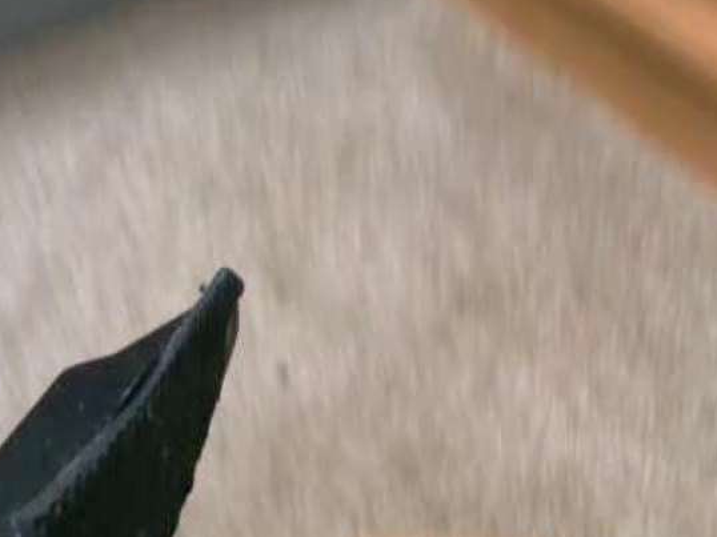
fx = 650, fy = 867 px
Estimate depth: the spot at <313, 531>.
0.244m.
Estimate depth: the spot at <559, 241>.
0.342m.
Estimate depth: the spot at <633, 213>.
0.357m.
Estimate depth: the spot at <565, 29>.
0.460m.
Estimate depth: the spot at <252, 400>.
0.281m.
Estimate depth: the spot at <455, 357>.
0.294m.
please estimate depth for the spot at <232, 47>
0.456m.
Length of the straight line joining the spot at <565, 29> and the spot at <633, 213>?
0.148m.
